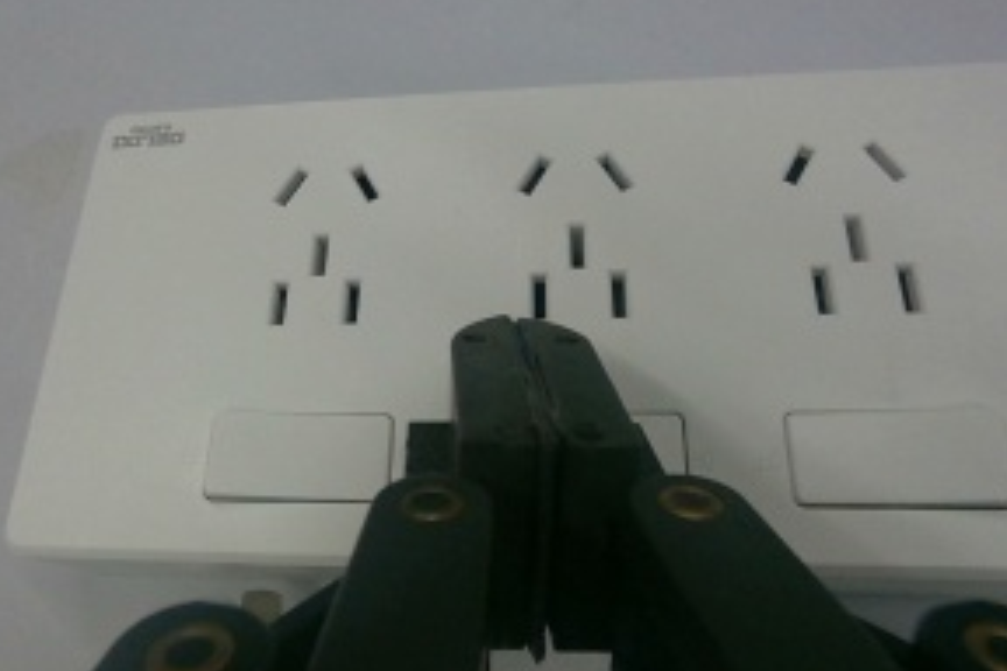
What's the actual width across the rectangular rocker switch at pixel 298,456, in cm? approximately 1.4 cm
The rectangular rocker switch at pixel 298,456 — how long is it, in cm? approximately 2.9 cm
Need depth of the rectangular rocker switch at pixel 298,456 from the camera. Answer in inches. approximately 4.7 in
